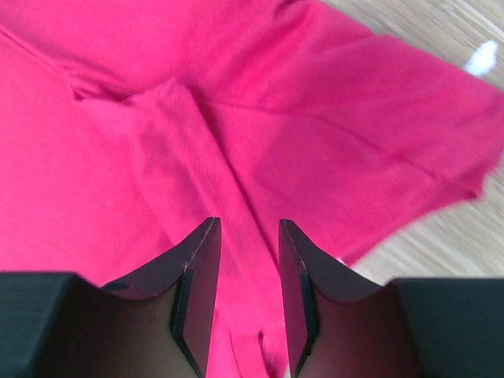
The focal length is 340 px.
- Which object, point (78, 258) or the small white tag located at (481, 58), has more distance to the camera? Answer in a sentence.
- Point (78, 258), it's more distant.
- In this picture, how far from the camera is the shirt located at (191, 126)? Tell me briefly.
- Somewhere near 0.195 m.
- Of point (333, 36) and point (21, 235), which has the smaller depth? Answer in a sentence.
- That's point (333, 36).
- What distance separates the shirt located at (191, 126) from the small white tag located at (481, 58)? Tell me briefly.
- About 0.161 m, straight-line.
